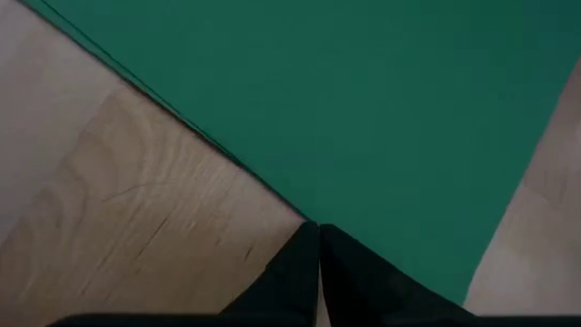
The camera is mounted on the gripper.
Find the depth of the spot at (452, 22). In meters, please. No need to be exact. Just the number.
0.15
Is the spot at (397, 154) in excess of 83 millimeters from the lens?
yes
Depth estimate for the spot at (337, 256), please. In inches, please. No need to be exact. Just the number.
3
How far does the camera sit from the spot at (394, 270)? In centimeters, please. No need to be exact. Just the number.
7
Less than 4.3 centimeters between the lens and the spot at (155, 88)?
no
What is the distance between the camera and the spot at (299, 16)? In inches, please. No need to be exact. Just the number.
5
